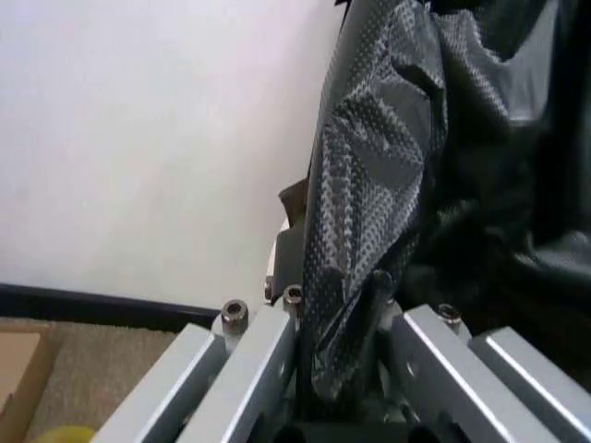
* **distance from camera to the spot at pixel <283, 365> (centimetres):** 8.3
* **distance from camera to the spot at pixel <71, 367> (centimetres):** 44.3
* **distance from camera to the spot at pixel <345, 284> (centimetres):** 8.3
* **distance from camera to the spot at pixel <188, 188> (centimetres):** 41.0
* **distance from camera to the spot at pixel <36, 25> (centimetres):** 30.8
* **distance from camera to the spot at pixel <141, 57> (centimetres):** 33.1
